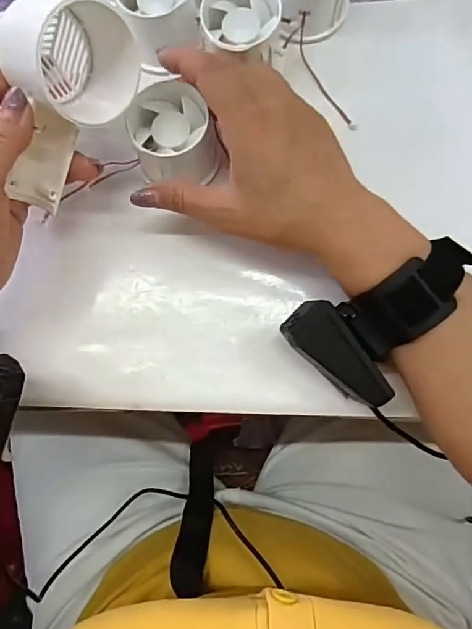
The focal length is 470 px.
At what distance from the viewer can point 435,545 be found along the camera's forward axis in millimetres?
408

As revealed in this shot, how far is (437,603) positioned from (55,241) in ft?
1.399

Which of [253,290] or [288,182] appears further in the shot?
[253,290]

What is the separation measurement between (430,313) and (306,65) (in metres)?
0.201

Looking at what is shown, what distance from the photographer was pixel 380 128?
0.324 metres

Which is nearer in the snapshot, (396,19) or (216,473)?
(396,19)

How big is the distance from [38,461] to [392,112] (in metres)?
0.455

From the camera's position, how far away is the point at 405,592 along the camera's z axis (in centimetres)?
39.6

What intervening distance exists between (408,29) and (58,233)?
0.282 meters

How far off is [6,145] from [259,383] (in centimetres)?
20.0

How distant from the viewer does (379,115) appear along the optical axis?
1.070 feet

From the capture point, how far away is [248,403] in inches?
12.09

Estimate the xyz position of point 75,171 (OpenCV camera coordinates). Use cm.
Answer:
(-9.7, -8.6, 27.8)

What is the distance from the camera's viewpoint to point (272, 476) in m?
0.485

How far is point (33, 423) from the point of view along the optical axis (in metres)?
0.488

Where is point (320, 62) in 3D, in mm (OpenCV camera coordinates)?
(59, -179, 333)

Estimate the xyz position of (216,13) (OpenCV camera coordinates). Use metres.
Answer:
(-0.013, -0.195, 0.303)

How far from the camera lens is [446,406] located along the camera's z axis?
0.837ft

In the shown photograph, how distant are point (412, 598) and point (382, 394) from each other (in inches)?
9.27

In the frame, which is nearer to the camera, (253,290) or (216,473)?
(253,290)

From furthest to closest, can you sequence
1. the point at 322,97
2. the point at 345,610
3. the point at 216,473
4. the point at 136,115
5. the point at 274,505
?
the point at 216,473, the point at 274,505, the point at 322,97, the point at 136,115, the point at 345,610

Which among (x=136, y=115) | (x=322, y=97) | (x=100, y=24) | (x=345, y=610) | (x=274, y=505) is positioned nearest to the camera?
(x=345, y=610)

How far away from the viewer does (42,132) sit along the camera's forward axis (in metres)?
0.277
